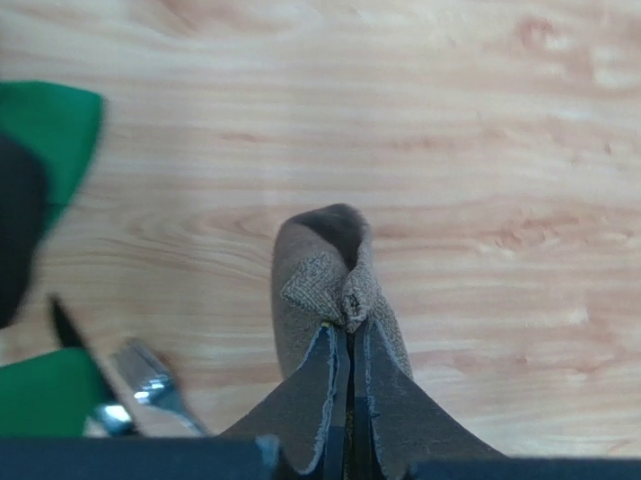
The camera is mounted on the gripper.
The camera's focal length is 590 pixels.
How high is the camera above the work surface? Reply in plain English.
It's 17.3 inches up.
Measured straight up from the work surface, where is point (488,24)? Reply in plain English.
It's 0.0 inches up.
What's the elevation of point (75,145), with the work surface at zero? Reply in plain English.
Its height is 0.8 inches.
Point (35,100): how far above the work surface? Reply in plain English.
It's 1.2 inches up.
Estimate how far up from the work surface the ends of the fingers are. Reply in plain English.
The tips are 11.6 inches up.
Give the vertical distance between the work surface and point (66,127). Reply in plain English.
Its height is 1.0 inches.
